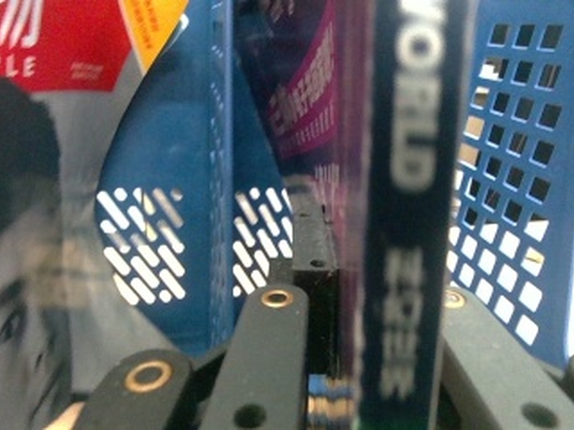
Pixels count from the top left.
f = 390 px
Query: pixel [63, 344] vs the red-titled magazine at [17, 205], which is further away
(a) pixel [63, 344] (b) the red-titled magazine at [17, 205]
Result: a
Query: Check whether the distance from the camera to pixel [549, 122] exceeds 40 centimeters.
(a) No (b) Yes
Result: a
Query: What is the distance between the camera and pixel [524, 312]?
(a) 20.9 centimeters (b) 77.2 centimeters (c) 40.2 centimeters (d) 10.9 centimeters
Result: a
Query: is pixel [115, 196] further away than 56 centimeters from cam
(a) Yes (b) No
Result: b
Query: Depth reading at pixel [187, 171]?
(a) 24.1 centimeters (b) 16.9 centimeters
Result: a
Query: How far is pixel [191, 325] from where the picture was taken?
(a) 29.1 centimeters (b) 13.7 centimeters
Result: a
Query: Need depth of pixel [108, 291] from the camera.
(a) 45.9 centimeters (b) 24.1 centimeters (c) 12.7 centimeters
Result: b
